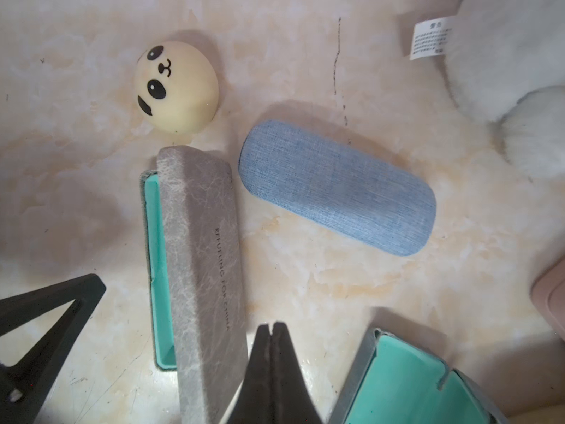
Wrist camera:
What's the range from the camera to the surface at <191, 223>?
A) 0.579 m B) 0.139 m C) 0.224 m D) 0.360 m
B
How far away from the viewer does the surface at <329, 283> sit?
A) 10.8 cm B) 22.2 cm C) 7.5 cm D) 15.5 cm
B
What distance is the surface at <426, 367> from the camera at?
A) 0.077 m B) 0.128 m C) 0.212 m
C
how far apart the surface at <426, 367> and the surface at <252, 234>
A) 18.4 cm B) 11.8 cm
A
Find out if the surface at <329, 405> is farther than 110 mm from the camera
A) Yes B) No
A
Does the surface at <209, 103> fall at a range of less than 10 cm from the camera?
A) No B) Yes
A
